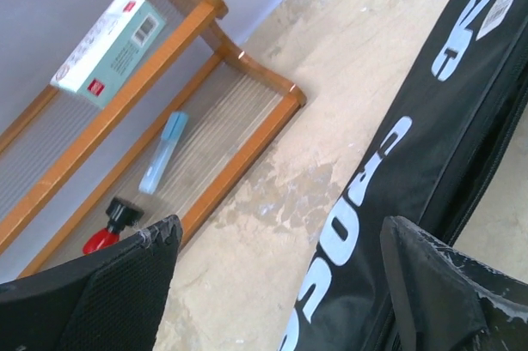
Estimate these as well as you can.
> Operator check: the bag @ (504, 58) left or right of TCP?
right
> How far in front of the end effector tip, along its axis, is the bag in inches?
3.1 inches
> For the white label @ (501, 7), what's the left/right correction for the gripper in inches?
4.7 inches right
> Depth to the white label @ (501, 7), please. Measure in inches.
8.3 inches
